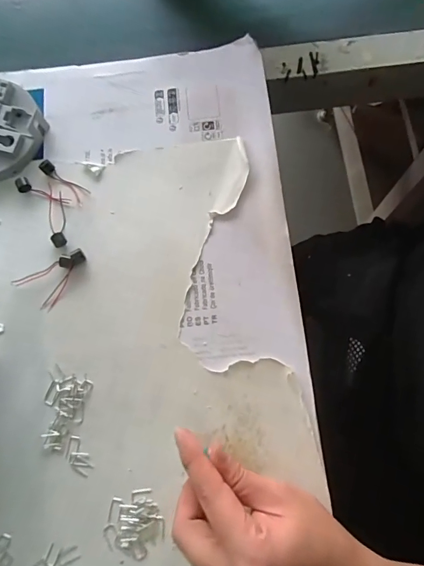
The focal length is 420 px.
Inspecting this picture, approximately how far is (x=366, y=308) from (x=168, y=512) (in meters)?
0.253

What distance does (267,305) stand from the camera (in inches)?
14.05

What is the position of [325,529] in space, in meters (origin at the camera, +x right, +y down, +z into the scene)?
(0.075, 0.160, 0.279)

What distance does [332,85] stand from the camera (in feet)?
1.375

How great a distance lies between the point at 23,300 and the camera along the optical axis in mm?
371

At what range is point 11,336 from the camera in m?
0.367

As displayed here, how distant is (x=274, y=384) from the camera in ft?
1.123

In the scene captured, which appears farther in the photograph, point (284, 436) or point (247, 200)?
point (247, 200)

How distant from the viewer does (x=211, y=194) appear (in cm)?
38.3

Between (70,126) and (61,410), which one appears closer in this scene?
(61,410)

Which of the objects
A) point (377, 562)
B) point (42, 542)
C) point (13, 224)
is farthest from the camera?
point (13, 224)

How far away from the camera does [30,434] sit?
347mm

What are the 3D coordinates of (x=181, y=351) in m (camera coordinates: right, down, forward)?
(-0.025, 0.057, 0.355)

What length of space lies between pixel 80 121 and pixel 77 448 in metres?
0.297

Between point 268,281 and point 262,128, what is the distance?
0.147m

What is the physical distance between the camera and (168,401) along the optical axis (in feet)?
1.142

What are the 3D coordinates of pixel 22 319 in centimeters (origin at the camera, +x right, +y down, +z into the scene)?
(-16.2, 3.0, 36.9)

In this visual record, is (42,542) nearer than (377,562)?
No

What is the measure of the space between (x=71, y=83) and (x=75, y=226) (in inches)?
6.00

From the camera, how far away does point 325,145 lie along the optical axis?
0.835 m

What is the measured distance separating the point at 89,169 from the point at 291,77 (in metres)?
0.221

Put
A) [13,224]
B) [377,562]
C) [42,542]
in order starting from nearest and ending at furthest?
[377,562], [42,542], [13,224]

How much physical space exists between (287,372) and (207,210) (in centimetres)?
15.8
